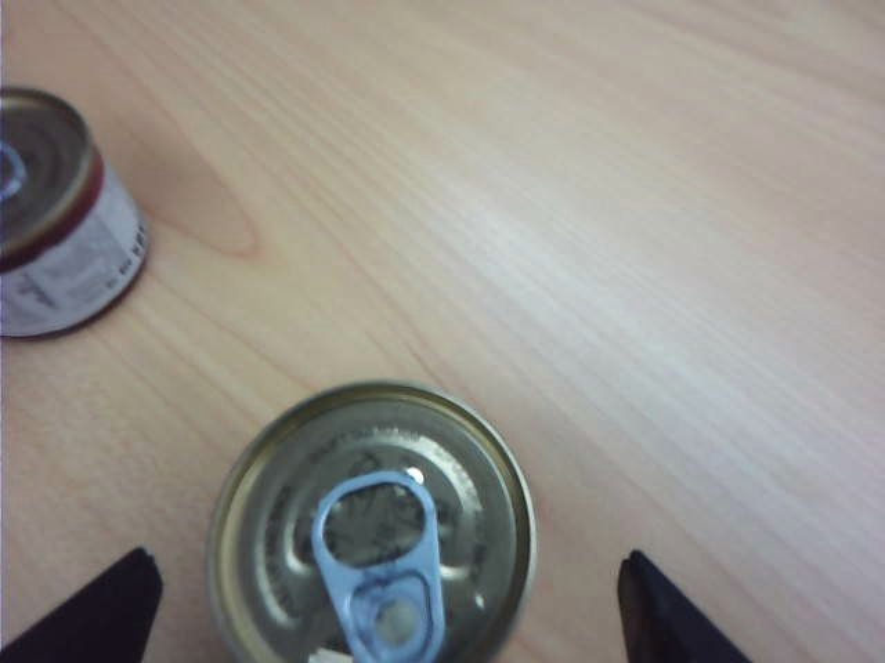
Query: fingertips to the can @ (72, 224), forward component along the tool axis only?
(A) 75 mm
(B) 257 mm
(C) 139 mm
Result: A
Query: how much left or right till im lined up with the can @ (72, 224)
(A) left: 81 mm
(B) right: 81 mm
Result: A
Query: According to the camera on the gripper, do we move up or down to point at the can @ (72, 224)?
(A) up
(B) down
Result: A
